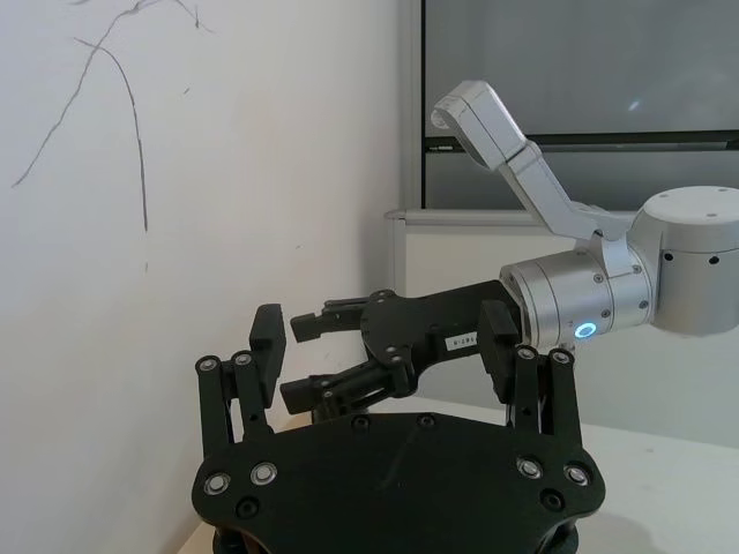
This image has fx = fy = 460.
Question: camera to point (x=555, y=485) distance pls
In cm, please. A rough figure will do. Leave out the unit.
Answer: 10

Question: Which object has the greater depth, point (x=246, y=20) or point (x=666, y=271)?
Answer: point (x=246, y=20)

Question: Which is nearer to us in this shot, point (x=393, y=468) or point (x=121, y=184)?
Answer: point (x=393, y=468)

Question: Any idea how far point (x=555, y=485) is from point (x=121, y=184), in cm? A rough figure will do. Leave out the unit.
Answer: 27

